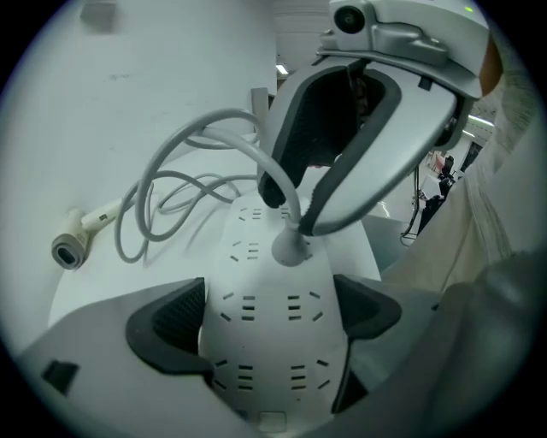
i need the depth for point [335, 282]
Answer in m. 0.087 m from the camera.
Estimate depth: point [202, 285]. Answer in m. I'd estimate 0.084 m.
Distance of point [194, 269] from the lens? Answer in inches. About 4.5 in from the camera.
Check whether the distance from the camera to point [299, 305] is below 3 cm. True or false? False.
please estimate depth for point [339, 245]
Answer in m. Depth: 0.131 m.
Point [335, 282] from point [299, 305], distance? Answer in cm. They're about 3.3 cm apart.
